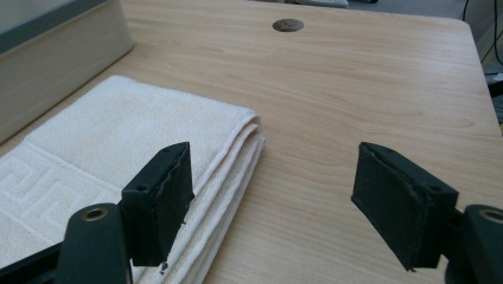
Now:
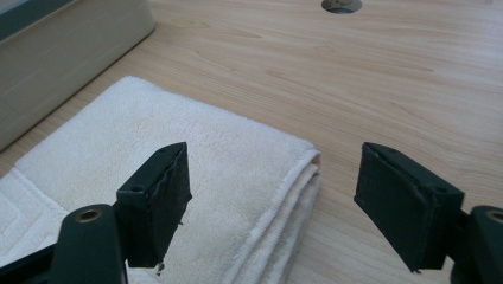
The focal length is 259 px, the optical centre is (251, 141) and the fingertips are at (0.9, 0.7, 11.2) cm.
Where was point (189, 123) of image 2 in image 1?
[163, 102]
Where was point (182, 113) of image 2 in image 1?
[158, 96]
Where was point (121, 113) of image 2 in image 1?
[110, 98]
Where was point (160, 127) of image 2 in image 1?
[142, 105]
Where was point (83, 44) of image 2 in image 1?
[73, 57]
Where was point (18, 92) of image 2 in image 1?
[17, 94]
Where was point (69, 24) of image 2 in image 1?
[62, 40]
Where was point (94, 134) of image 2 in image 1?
[89, 113]
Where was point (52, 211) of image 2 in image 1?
[58, 165]
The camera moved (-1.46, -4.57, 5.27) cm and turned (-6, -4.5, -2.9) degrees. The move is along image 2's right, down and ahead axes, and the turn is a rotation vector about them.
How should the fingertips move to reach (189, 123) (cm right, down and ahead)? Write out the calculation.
In image 1: (163, 102)
Lens distortion: small
Without the rotation = (163, 102) rotated by (6, 4.5, 2.9) degrees = (186, 71)
Parallax in y = 71 − 123 = -52 px
Pixels from centre = 71 − 141 = -70 px
Depth = (focal length × move down − pixels from centre × move ahead) ÷ parallax = (259 × (-4.57) − (-70) × 5.27) ÷ (-52) = (-1183.63 − (-368.9)) ÷ (-52) = -814.73 ÷ (-52) = 15.7 cm
Right of the camera = (x − centre x) × depth ÷ focal length = (189 − 251) × 15.7 ÷ 259 = -3.8 cm
Down from the camera = (y − centre y) × depth ÷ focal length = (123 − 141) × 15.7 ÷ 259 = -1.1 cm
Offset = (right, down, depth) − fingertips = (-3.8, -1.1, 15.7) − (0.9, 0.7, 11.2) = (-4.7, -1.8, 4.5) cm
Between the fingers? no
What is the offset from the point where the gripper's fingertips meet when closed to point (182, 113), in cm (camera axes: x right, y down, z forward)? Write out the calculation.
In image 1: (158, 96)
Lens distortion: small
Without the rotation = (158, 96) rotated by (6, 4.5, 2.9) degrees = (181, 65)
Parallax in y = 65 − 113 = -48 px
Pixels from centre = 65 − 141 = -76 px
Depth = (focal length × move down − pixels from centre × move ahead) ÷ parallax = (259 × (-4.57) − (-76) × 5.27) ÷ (-48) = (-1183.63 − (-400.52)) ÷ (-48) = -783.11 ÷ (-48) = 16.3 cm
Right of the camera = (x − centre x) × depth ÷ focal length = (182 − 251) × 16.3 ÷ 259 = -4.3 cm
Down from the camera = (y − centre y) × depth ÷ focal length = (113 − 141) × 16.3 ÷ 259 = -1.8 cm
Offset = (right, down, depth) − fingertips = (-4.3, -1.8, 16.3) − (0.9, 0.7, 11.2) = (-5.2, -2.5, 5.1) cm
Between the fingers? no
